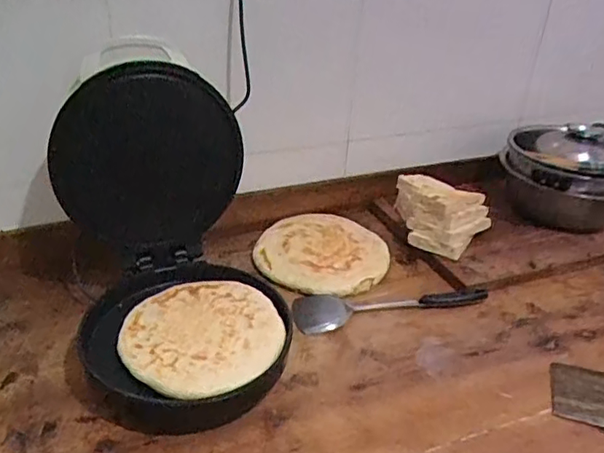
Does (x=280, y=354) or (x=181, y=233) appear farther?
(x=181, y=233)

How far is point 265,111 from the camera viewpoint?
1.028m

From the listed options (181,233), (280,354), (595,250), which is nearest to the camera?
(280,354)

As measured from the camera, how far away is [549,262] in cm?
111.5

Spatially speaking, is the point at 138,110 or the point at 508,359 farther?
the point at 508,359

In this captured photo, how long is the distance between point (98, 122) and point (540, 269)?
83.1 centimetres

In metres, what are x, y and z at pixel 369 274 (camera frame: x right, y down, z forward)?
(0.118, 0.084, 1.011)

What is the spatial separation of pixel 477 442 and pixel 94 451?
0.485 metres

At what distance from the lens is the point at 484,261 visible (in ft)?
3.565

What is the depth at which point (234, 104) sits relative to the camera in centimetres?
93.0

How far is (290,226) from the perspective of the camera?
3.672 feet

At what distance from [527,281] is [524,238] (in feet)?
0.389

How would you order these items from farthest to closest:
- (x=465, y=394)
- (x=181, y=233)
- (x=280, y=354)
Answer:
(x=181, y=233)
(x=465, y=394)
(x=280, y=354)

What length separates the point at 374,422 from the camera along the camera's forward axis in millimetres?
763

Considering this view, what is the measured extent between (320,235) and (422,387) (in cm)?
37.1

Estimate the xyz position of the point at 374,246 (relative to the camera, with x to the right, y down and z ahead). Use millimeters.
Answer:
(136, 38, 1085)

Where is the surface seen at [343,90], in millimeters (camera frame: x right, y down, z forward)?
(68, -223, 936)

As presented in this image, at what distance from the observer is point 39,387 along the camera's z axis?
0.760 m

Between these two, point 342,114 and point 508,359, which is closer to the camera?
point 508,359

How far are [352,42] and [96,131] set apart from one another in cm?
38.7

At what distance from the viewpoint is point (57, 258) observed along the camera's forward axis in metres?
0.922

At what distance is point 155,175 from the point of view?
2.871 feet

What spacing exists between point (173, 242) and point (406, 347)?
0.404 meters
